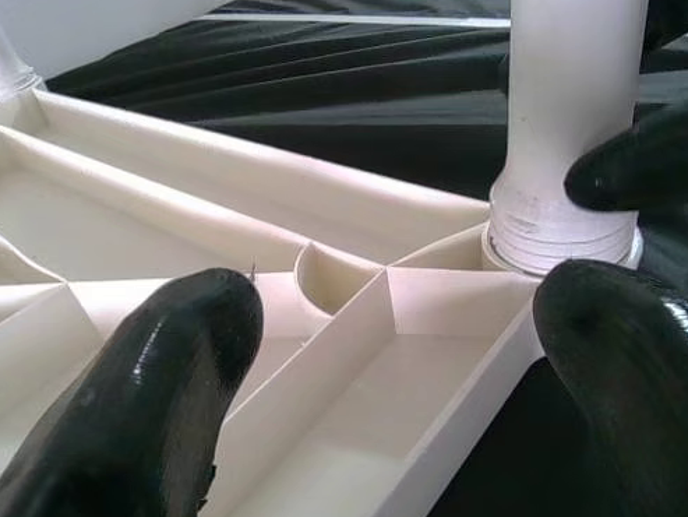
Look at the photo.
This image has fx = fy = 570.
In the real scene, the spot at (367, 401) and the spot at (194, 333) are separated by 13.7 cm, point to point.
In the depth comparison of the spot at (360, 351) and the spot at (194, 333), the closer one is the spot at (194, 333).
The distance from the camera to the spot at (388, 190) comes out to 27.7 cm.
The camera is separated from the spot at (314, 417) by 19.8 cm.
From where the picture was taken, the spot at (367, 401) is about 20.2 cm away.
